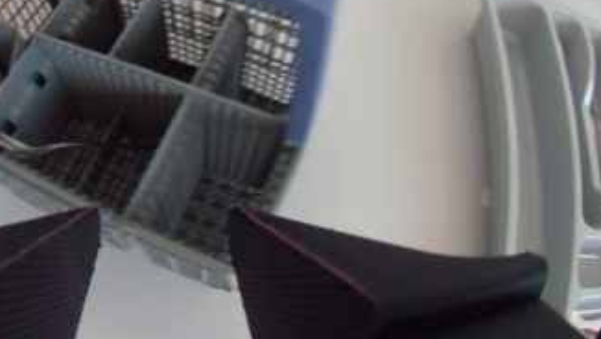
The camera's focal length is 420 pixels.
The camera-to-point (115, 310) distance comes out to 259 millimetres.
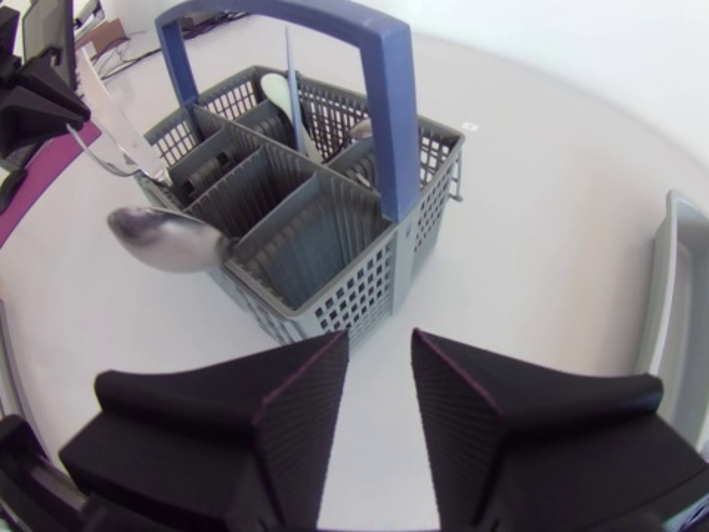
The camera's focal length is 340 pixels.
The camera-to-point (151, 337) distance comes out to 263 millimetres.
